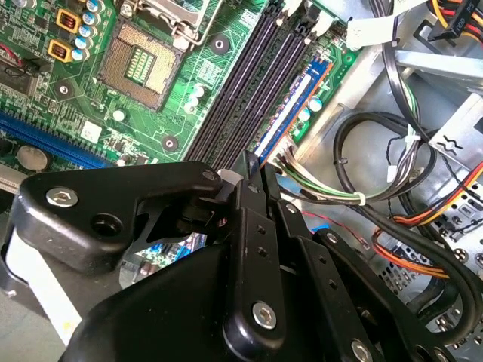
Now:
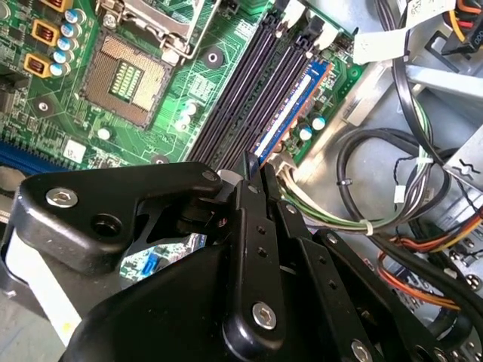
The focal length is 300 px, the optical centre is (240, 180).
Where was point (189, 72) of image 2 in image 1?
[198, 57]
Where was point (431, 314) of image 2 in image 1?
[421, 287]
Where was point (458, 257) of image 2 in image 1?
[447, 234]
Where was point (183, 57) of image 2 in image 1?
[193, 44]
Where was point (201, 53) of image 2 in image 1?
[209, 40]
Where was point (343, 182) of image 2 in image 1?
[339, 161]
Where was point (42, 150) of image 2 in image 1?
[61, 131]
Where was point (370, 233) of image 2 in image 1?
[362, 203]
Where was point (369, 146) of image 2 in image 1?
[364, 128]
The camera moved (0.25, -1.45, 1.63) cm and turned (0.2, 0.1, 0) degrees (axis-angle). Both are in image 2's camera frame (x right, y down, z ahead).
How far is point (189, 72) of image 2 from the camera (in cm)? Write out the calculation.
Match in image 1: (198, 57)
Lens distortion: small
With the camera's turn undone = (198, 57) rotated by (-0.2, -0.1, 0) degrees = (198, 58)
Disparity in y = 58 - 72 = -14 px
Pixels from centre = 58 - 180 = -122 px
Depth = (focal length * move down - pixels from centre * move ahead) / disparity = (300 * (-1.45) - (-122) * 1.63) / (-14) = (-435 - (-198.86)) / (-14) = -236.14 / (-14) = 16.9 cm
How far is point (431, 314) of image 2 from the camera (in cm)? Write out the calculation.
Match in image 1: (421, 287)
Lens distortion: small
With the camera's turn undone = (421, 287) rotated by (-0.2, -0.1, 0) degrees = (421, 288)
Disparity in y = 288 - 314 = -26 px
Pixels from centre = 288 - 180 = 108 px
Depth = (focal length * move down - pixels from centre * move ahead) / disparity = (300 * (-1.45) - 108 * 1.63) / (-26) = (-435 - 176.04) / (-26) = -611.04 / (-26) = 23.5 cm
